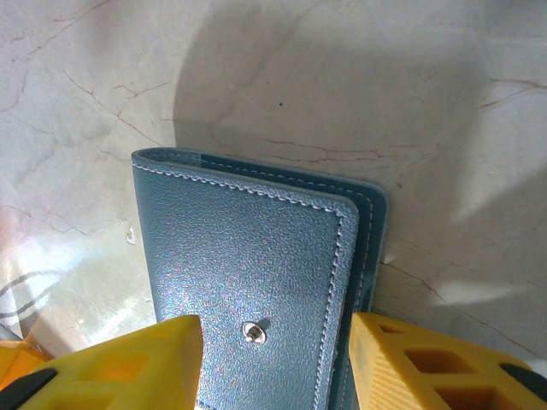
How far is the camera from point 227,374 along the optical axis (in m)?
0.122

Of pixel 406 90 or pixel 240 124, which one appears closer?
pixel 406 90

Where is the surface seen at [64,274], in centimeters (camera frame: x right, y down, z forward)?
(-12.3, 4.1, 20.0)

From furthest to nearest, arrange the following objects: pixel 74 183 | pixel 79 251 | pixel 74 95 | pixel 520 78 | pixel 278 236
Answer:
pixel 79 251 → pixel 74 183 → pixel 74 95 → pixel 278 236 → pixel 520 78

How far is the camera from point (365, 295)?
91mm

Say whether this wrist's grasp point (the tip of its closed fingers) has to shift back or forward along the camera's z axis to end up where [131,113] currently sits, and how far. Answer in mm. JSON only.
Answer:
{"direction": "forward", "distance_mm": 25}

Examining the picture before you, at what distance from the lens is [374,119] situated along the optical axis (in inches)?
3.09

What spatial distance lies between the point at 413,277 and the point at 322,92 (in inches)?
2.11

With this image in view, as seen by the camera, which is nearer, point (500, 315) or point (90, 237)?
point (500, 315)

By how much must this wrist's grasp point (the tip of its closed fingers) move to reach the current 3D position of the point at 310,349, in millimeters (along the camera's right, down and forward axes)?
(11, 7, 6)

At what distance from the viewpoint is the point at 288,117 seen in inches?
3.51

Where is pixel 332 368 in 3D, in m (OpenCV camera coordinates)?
(0.019, 0.048, 0.099)

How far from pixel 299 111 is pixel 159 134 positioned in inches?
2.12

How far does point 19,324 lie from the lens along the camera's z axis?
0.943 feet

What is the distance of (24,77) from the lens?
5.60 inches

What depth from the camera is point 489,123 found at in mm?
68

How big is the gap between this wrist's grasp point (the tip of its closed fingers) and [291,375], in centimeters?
2.4

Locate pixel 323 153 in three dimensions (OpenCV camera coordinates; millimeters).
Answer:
(14, -14, 88)

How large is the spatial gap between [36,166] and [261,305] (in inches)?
5.57

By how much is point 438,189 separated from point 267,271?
0.049m

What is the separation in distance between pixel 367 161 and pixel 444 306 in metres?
0.043

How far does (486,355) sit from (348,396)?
0.053 meters

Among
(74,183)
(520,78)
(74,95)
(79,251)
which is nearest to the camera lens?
(520,78)

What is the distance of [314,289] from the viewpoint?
9.0 cm

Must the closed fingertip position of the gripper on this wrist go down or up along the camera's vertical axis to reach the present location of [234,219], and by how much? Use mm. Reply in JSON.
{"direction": "up", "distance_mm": 31}

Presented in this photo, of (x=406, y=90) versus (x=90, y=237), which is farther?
(x=90, y=237)

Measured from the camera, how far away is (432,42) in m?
0.067
